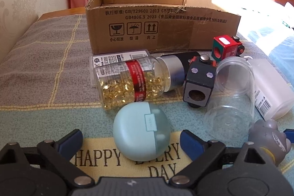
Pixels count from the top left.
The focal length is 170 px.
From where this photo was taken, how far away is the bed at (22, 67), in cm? Maybe 22.1cm.
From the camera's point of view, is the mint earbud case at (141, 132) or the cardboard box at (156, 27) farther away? The cardboard box is the farther one.
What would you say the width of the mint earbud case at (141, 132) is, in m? My estimate is 0.050m.
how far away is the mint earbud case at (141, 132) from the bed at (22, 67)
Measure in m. Around 0.213m.
